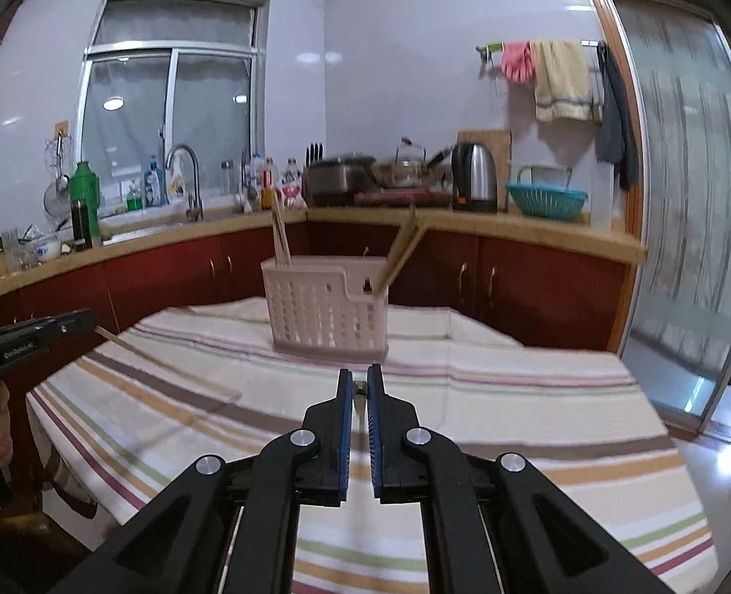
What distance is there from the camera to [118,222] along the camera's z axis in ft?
3.447

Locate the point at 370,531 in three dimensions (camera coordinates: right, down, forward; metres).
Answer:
(0.005, 0.194, 0.197)

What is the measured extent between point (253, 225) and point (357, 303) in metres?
0.764

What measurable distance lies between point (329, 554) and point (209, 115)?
1995mm

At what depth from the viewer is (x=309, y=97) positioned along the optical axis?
164.5cm

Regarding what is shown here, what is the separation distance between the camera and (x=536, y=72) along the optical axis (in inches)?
31.09

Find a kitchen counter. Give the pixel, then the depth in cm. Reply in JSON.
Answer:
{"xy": [505, 226], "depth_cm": 65.0}

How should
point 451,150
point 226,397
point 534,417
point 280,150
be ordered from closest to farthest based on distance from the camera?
point 534,417, point 226,397, point 451,150, point 280,150

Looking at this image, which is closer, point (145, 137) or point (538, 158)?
point (538, 158)

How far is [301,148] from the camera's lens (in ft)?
5.622

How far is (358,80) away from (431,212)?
1.257 metres

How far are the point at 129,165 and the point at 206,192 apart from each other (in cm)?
51.1

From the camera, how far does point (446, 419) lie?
12.93 inches

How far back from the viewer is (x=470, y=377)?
407 mm

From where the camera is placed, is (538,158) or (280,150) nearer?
(538,158)

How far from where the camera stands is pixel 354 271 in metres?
0.467

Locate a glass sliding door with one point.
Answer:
(684, 216)

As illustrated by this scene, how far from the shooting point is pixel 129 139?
1.102m

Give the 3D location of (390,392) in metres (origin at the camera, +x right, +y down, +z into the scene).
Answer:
(0.033, 0.125, 0.386)
